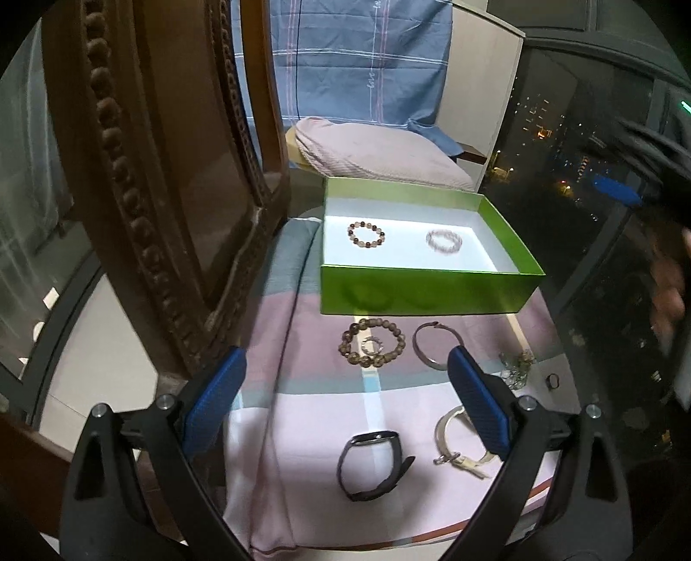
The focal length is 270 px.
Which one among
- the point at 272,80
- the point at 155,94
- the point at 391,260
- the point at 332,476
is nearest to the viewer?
the point at 155,94

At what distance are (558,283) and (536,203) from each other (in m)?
0.341

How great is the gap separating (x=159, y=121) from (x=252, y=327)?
0.627ft

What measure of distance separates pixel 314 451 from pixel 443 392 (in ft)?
0.443

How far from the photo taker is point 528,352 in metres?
0.258

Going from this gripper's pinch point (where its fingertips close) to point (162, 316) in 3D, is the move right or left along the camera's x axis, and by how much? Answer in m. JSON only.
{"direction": "left", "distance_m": 0.088}

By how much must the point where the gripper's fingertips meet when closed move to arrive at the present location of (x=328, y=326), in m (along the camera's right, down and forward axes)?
(-0.017, 0.021, 0.145)

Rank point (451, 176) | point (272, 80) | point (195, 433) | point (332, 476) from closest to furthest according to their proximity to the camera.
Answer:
1. point (195, 433)
2. point (332, 476)
3. point (272, 80)
4. point (451, 176)

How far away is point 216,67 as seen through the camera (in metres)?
0.134

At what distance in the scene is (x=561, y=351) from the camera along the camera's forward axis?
0.261 metres

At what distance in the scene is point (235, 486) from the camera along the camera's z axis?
4.85 inches

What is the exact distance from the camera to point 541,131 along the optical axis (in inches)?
29.29

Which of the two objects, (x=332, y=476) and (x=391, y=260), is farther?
(x=391, y=260)

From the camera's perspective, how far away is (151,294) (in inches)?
3.87

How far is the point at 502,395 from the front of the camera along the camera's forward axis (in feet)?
0.232

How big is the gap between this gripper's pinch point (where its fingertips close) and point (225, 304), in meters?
0.094

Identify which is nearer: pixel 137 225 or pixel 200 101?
pixel 137 225

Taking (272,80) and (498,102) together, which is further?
(498,102)

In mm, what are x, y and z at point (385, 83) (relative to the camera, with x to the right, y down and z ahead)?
(156, -734, 821)

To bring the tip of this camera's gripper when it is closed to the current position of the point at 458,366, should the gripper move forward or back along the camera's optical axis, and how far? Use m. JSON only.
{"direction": "back", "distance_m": 0.032}

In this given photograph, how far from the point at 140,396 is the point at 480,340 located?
38.5cm

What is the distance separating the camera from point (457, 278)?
10.04 inches

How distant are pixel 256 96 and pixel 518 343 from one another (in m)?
0.436

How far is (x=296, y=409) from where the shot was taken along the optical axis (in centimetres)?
20.7

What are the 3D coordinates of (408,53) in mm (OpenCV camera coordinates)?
(243, -844, 734)

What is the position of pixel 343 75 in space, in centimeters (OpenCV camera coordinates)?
(-0.3, -74.1, 79.1)

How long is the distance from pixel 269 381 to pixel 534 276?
306 millimetres
